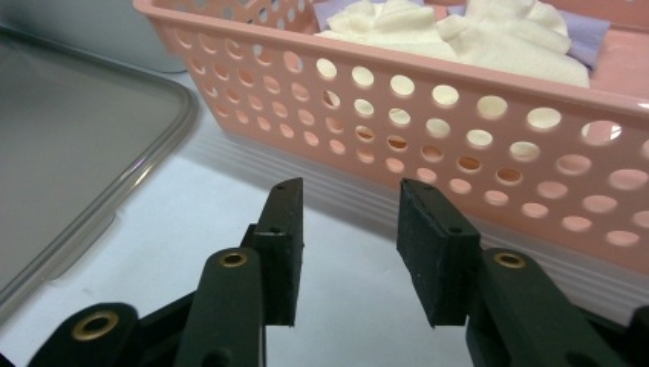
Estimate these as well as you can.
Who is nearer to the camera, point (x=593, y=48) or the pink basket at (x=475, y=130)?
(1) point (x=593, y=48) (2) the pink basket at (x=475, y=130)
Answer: 2
